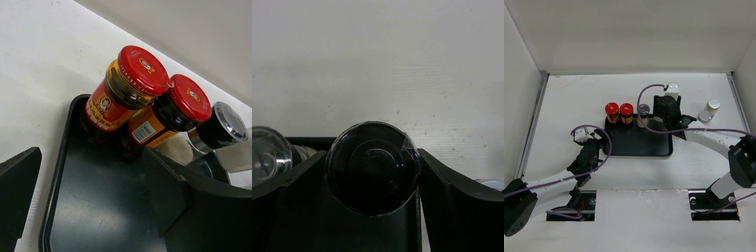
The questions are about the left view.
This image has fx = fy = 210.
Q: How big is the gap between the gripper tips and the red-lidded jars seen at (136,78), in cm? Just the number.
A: 9.3
